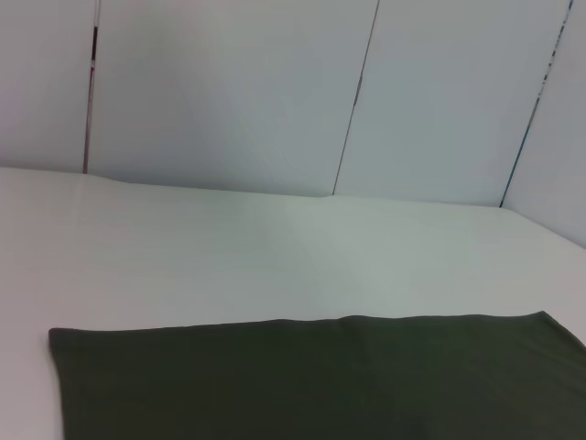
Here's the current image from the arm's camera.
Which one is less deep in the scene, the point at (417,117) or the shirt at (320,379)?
shirt at (320,379)
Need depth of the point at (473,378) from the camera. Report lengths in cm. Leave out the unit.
48.7
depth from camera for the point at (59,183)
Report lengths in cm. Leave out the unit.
73.5
